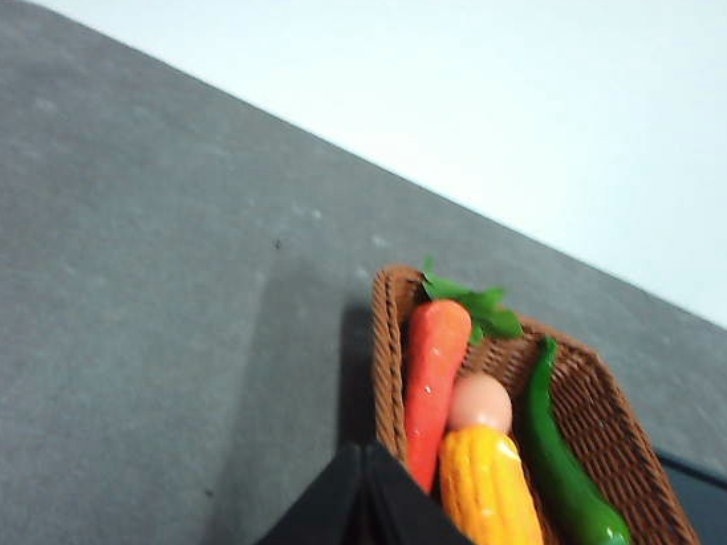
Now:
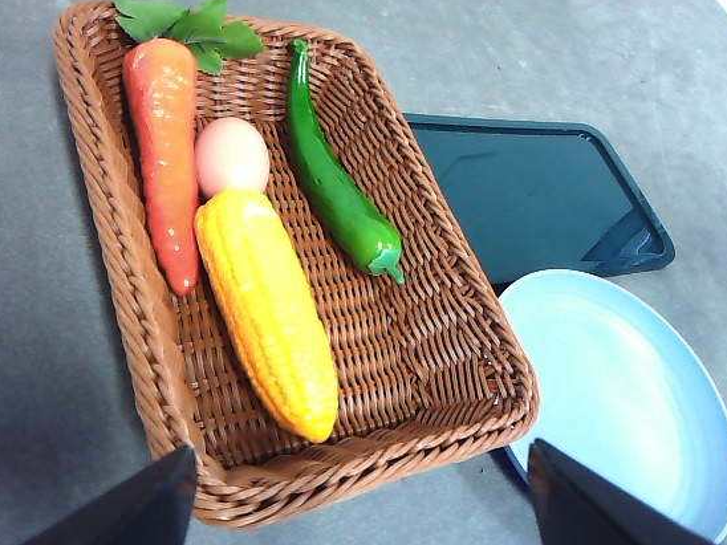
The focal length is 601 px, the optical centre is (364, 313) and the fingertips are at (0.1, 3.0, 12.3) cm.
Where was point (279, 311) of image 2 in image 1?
out of view
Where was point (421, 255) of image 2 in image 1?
out of view
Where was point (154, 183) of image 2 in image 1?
[417, 402]
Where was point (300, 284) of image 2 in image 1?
[537, 531]
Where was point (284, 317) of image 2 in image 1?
out of view
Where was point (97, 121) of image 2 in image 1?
[396, 338]
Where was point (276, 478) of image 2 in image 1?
out of view
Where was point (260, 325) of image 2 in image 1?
out of view
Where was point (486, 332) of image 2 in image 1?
out of view
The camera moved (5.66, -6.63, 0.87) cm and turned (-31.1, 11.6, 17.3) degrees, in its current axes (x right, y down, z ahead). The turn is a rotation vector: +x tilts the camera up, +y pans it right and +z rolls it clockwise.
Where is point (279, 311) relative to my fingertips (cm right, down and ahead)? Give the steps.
In image 1: out of view, so can't triangulate
Depth ~ 28.9 cm
Right of the camera = (x - centre x) * depth / focal length = (279 - 364) * 28.9 / 601 = -4.1 cm
Down from the camera = (y - centre y) * depth / focal length = (311 - 313) * 28.9 / 601 = -0.1 cm
Offset = (right, down, depth) - fingertips = (-4.1, -0.1, 28.9) - (0.1, 3.0, 12.3) = (-4.2, -3.1, 16.6) cm
Between the fingers? no
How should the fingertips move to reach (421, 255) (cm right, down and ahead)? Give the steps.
In image 1: out of view, so can't triangulate
Depth ~ 36.6 cm
Right of the camera = (x - centre x) * depth / focal length = (421 - 364) * 36.6 / 601 = 3.5 cm
Down from the camera = (y - centre y) * depth / focal length = (255 - 313) * 36.6 / 601 = -3.5 cm
Offset = (right, down, depth) - fingertips = (3.5, -3.5, 36.6) - (0.1, 3.0, 12.3) = (3.4, -6.5, 24.3) cm
Between the fingers? no
